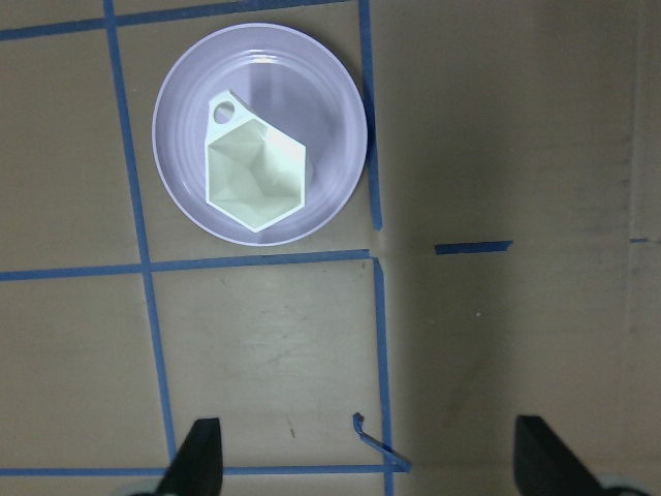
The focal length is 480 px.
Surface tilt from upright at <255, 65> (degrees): 80
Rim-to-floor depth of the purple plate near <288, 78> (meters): 0.021
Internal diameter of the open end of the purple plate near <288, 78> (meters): 0.192
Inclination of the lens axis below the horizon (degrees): 77
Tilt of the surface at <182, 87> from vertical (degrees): 57
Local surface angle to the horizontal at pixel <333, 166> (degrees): 18
